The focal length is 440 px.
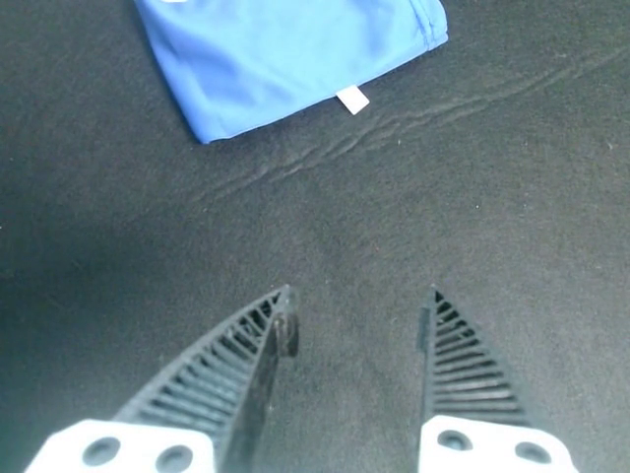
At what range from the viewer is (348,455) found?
260 mm

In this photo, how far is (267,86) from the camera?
27.2 cm

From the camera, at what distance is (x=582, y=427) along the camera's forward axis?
0.269 m

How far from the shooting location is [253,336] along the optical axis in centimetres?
11.3

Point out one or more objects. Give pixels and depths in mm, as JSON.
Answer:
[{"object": "blue shirt", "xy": [286, 50], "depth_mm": 275}]

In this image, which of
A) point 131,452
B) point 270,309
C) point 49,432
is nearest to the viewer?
point 131,452

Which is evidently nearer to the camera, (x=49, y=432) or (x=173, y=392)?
(x=173, y=392)

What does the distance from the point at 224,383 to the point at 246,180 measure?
8.01 inches

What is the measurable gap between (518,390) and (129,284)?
0.240 meters

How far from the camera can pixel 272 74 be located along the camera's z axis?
0.892ft

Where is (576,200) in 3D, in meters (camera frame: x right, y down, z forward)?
(0.163, -0.024, 0.290)

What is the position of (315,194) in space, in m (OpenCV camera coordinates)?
(-0.007, -0.027, 0.284)

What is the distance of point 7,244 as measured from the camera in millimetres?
272

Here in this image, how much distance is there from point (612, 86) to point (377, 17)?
16.9 centimetres

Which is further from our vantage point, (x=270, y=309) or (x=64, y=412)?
(x=64, y=412)

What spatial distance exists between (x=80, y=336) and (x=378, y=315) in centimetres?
17.9

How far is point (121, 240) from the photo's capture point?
275 millimetres

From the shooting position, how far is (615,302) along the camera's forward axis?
0.921 feet
